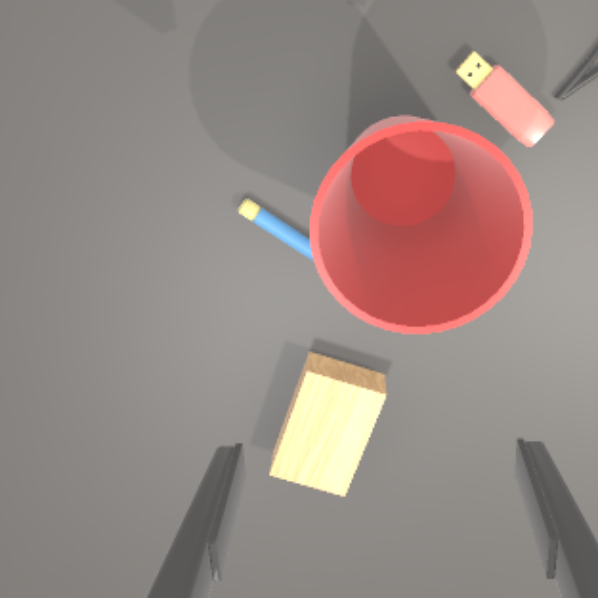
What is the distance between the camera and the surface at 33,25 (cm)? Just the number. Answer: 31.8
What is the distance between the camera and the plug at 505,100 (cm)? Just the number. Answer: 30.5
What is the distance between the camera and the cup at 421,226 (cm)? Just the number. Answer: 33.3
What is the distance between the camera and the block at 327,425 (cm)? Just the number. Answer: 36.5
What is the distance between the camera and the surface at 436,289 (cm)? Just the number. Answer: 28.1
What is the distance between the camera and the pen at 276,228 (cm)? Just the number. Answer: 33.9
